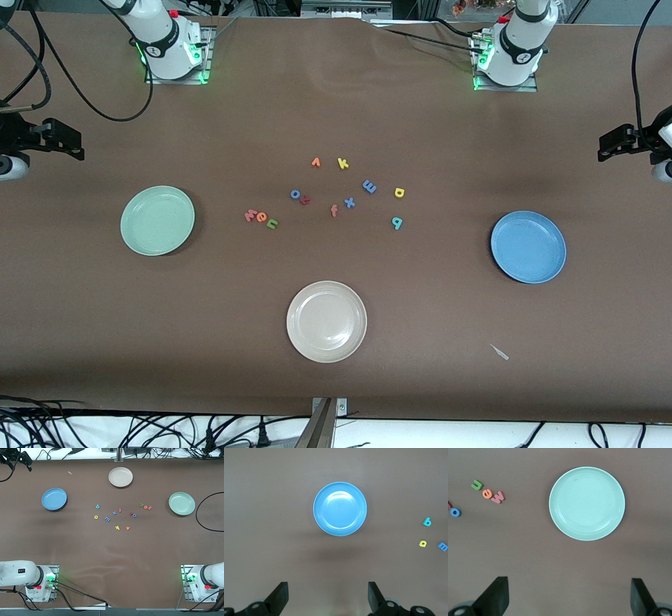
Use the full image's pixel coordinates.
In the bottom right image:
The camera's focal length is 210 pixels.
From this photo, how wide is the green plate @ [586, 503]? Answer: 198 millimeters.
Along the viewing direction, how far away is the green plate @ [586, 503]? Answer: 566 millimeters.
